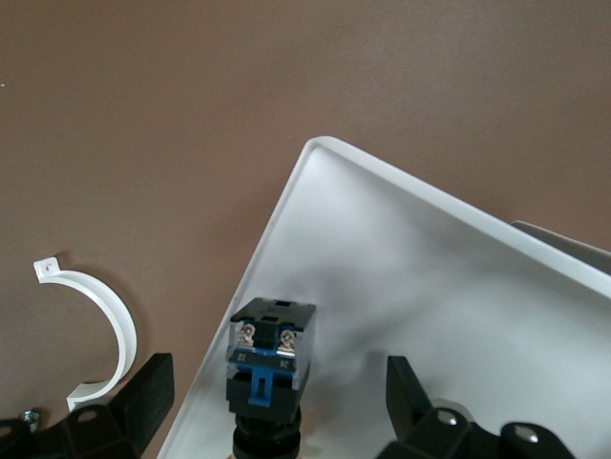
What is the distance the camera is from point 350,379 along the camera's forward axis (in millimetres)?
183

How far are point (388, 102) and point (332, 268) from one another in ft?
0.744

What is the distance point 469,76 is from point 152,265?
14.83 inches

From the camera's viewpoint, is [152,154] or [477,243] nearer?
[477,243]

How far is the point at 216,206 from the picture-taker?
0.390 meters

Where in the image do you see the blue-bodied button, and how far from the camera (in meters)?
[267,360], 0.141 meters

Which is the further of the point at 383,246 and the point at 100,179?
the point at 100,179

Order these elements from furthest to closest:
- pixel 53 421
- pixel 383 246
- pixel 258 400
pixel 53 421 → pixel 383 246 → pixel 258 400

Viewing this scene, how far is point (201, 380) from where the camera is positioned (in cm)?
19.8

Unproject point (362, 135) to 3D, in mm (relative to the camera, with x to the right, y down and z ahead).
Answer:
(52, -91, 353)

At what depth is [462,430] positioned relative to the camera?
0.099 meters

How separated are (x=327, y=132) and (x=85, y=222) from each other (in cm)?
29.4

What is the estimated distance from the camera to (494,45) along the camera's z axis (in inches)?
12.63

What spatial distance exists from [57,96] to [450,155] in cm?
41.3

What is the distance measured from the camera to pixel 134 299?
1.409 ft

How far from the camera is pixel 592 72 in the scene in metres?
0.313

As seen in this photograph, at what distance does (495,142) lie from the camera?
336 millimetres

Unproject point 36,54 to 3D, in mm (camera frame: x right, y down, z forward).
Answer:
(-288, -188, 389)
